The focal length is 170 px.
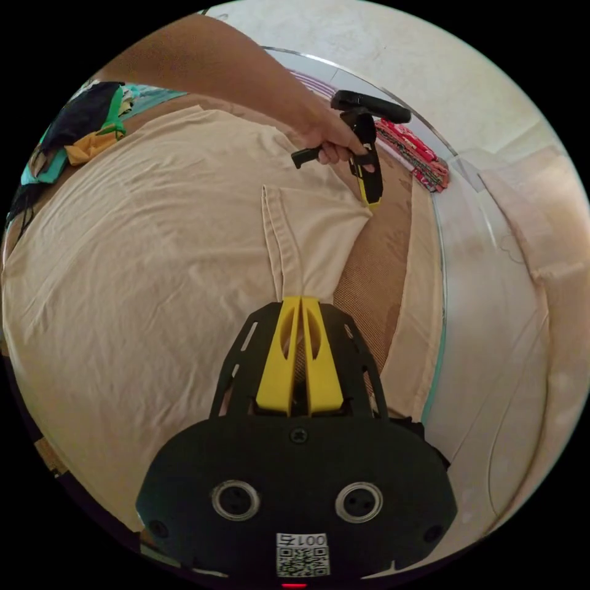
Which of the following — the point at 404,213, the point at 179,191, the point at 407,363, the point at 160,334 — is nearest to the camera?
the point at 160,334

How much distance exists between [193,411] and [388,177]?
2.817 feet

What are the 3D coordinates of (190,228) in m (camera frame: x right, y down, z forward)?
(-0.148, -0.099, 0.200)

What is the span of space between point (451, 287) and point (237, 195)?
61.5cm

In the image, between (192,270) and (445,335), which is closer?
(192,270)

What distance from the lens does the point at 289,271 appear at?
232mm

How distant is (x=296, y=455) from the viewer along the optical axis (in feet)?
0.128

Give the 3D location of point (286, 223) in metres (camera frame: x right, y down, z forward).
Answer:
(-0.018, -0.122, 0.257)

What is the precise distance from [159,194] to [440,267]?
73.6 cm

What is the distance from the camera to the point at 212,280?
7.67 inches

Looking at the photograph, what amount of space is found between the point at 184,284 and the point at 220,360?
9.9cm

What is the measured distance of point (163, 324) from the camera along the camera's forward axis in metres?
0.161

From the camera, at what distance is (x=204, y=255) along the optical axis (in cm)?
19.9

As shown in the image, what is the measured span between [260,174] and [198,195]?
0.127 meters

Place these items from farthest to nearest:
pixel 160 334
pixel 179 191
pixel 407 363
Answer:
pixel 407 363 > pixel 179 191 > pixel 160 334

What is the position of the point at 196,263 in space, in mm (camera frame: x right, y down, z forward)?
(-125, -46, 192)

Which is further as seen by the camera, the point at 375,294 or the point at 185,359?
the point at 375,294

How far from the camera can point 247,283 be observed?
210 mm

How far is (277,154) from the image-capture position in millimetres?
311

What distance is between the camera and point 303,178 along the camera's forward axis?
0.310m

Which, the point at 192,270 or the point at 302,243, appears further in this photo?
the point at 302,243

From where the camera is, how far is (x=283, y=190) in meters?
0.278

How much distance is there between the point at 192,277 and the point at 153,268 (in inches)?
2.16
